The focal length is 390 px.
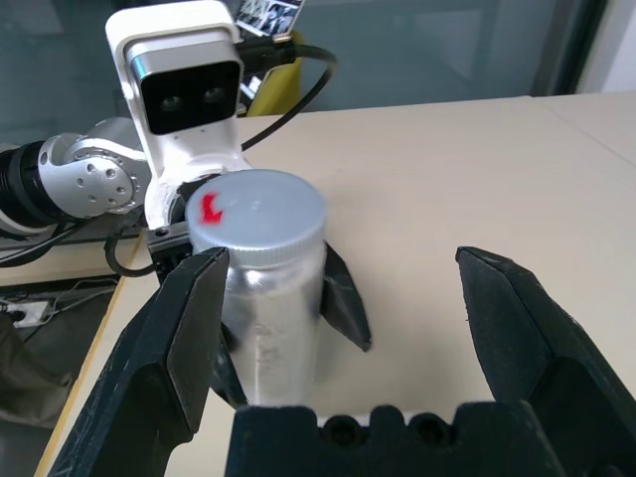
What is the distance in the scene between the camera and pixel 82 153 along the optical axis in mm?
230

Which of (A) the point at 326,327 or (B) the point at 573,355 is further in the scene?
(A) the point at 326,327

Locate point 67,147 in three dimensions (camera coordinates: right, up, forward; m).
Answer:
(-0.149, 0.056, 0.240)

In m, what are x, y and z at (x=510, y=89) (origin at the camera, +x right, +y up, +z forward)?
(0.724, 0.537, 1.406)

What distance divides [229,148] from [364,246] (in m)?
0.212

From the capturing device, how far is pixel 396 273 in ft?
1.166

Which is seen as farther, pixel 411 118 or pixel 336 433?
pixel 411 118

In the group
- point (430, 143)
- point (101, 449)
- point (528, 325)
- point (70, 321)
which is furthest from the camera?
point (70, 321)

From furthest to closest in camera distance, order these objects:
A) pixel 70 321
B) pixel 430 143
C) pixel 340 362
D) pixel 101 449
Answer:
pixel 70 321 > pixel 430 143 > pixel 340 362 > pixel 101 449

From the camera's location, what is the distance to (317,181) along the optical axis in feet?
1.664

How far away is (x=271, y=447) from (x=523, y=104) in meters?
0.792

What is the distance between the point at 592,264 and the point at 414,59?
110.6cm

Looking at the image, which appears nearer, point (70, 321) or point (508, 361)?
point (508, 361)

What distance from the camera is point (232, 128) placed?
0.201m

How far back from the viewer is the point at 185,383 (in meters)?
0.084

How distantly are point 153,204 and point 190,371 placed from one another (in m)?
0.137

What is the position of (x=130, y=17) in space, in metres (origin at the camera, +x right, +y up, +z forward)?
(-0.071, 0.087, 0.154)

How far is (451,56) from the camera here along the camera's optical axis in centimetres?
128.4

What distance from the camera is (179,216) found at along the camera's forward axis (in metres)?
0.195

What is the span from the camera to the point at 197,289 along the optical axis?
9.8 cm

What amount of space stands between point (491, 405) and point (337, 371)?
0.225 metres

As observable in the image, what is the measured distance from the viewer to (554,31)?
129.8 centimetres

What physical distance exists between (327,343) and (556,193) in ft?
1.101
